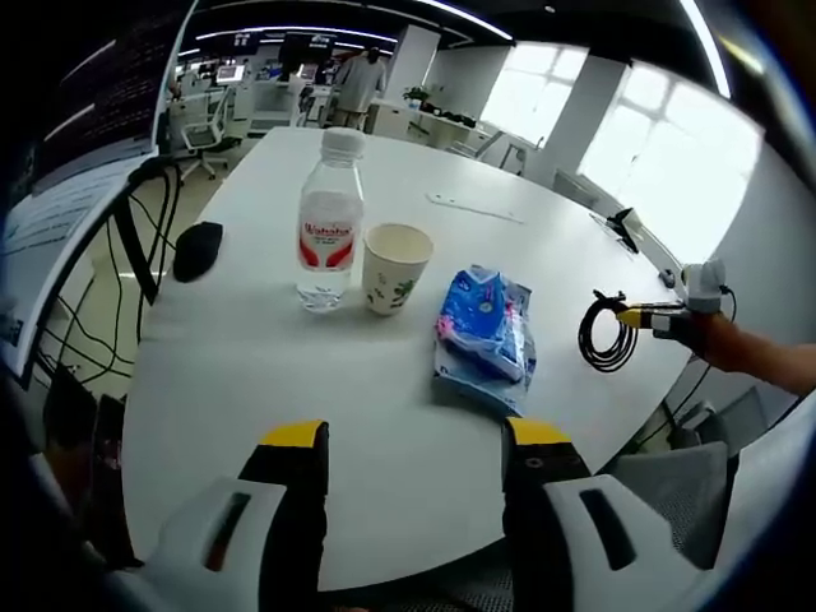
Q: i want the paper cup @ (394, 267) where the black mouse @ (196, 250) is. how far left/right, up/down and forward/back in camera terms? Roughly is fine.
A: Left 243 millimetres, then up 31 millimetres, then forward 1 millimetre
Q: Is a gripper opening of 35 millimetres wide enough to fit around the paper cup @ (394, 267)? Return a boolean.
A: False
